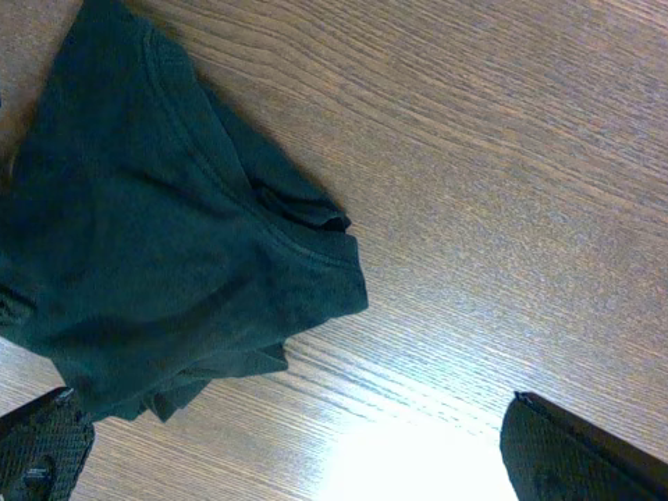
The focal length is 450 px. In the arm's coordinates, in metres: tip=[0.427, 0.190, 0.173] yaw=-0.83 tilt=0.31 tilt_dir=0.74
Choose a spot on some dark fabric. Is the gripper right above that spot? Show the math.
Dark fabric: pixel (174, 245)
Where the gripper would land: (296, 275)
Error right in the image ≈ -0.069 m
Error up in the image ≈ 0.017 m
Image right, in the arm's axes = (cos(yaw), sin(yaw)) = (cos(-0.83), sin(-0.83)) = (0.675, -0.738)
Image up, in the arm's axes = (-sin(yaw), cos(yaw)) = (0.738, 0.675)
Move = error right × image right + error up × image up = -0.069 × (0.675, -0.738) + 0.017 × (0.738, 0.675) = (-0.034, 0.062) m
Goal = tip + move = (0.427, 0.190) + (-0.034, 0.062) = (0.393, 0.252) m
Length of the move = √((-0.034)² + 0.062²) = 0.071 m
Lined up (within 0.02 m)? 0.071 ≥ 0.02, so no
